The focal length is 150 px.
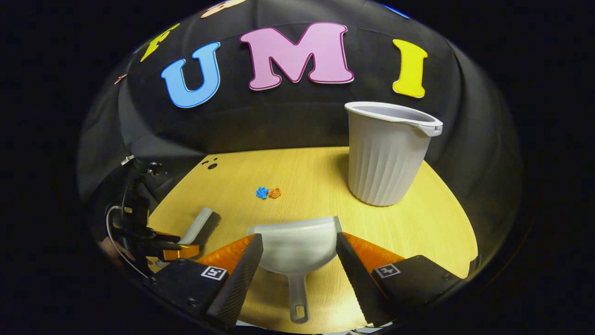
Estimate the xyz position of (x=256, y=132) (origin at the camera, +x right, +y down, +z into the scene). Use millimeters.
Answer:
(-166, -163, 580)

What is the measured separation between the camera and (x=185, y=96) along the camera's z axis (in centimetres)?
41.9

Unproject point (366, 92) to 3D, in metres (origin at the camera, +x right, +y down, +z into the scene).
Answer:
(0.245, -0.304, 0.429)

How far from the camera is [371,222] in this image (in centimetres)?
29.7

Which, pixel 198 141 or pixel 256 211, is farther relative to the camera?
pixel 198 141

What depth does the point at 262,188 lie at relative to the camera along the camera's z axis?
41.8 centimetres

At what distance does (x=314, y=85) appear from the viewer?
436mm

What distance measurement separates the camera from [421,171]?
41.7 centimetres

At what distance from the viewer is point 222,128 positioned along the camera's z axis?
0.563 meters

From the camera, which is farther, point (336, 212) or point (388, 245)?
point (336, 212)

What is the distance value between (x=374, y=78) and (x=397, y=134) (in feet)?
1.121

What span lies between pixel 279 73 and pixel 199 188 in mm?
548

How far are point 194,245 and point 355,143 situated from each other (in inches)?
18.06

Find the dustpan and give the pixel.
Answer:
[297, 247]

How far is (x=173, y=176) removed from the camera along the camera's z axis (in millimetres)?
654

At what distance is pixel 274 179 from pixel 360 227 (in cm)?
30.7

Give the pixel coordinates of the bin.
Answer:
(388,153)

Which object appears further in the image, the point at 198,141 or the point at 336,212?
the point at 198,141

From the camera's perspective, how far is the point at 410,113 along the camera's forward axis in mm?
304
